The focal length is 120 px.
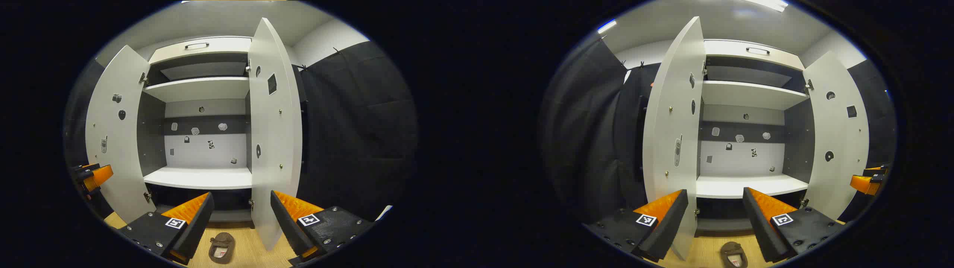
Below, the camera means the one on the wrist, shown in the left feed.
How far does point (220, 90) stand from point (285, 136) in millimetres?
510

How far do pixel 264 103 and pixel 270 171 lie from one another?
0.18 meters

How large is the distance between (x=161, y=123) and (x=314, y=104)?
3.980ft

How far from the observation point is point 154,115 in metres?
0.53

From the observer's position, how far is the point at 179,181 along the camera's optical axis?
0.42m

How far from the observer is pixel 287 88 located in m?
0.16

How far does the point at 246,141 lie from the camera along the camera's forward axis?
0.70 metres

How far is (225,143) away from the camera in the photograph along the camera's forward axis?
2.314 feet

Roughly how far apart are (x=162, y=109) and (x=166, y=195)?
1.981ft

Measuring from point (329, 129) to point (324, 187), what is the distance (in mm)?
528

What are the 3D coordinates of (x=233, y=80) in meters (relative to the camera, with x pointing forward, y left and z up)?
(0.463, 0.026, 0.277)

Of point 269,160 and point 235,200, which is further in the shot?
point 235,200

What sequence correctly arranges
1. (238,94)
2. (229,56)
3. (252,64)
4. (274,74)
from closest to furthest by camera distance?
(274,74) < (252,64) < (229,56) < (238,94)

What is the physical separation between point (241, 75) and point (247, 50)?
28.3cm

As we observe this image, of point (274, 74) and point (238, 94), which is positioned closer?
point (274, 74)

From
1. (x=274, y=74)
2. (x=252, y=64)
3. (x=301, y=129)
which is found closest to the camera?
(x=301, y=129)

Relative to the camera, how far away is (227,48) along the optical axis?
41.5 centimetres

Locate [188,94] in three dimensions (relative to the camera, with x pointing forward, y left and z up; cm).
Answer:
(57.6, 27.7, 26.4)

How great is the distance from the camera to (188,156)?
0.68 meters

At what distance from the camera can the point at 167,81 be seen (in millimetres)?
601

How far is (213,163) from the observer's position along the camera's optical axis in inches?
27.46

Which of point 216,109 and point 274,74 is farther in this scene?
point 216,109

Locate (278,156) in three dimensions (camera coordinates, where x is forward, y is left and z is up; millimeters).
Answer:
(201, -71, -40)
